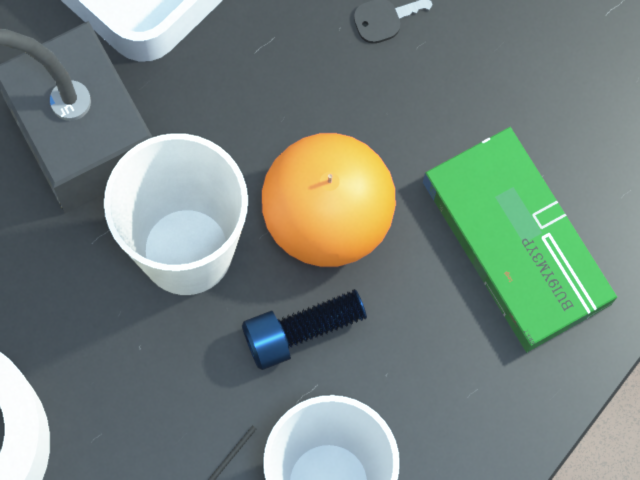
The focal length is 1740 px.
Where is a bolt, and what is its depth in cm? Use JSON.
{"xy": [298, 327], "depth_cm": 102.4}
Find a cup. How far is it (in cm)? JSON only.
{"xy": [177, 210], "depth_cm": 106.0}
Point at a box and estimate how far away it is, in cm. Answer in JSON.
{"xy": [519, 239], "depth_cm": 104.2}
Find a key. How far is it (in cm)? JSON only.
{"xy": [384, 18], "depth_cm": 109.9}
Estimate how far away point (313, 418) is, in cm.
97.2
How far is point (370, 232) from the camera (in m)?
1.007
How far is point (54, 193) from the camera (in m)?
1.057
